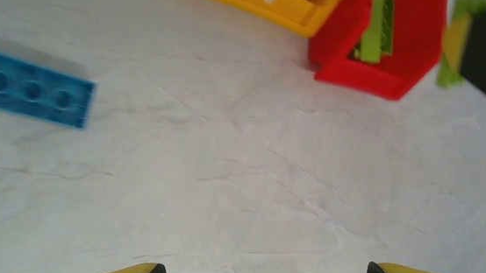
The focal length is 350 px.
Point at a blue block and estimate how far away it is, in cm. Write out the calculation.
Pixel: (25, 88)
Edges: (29, 115), (42, 67)
Span in the image = √((42 − 29)² + (115 − 67)²) = 50 px
Real span ≈ 2.9 cm
Depth = focal length × real span / span in the image = 350 × 2.9 / 50 = 20.3 cm
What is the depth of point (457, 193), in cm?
51.1
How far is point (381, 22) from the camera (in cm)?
32.8
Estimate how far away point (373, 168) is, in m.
0.403
